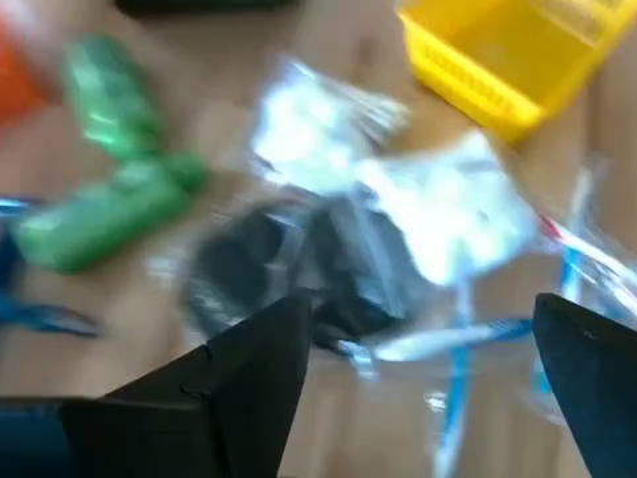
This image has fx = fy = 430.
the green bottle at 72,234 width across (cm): 3.6
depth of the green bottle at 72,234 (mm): 230
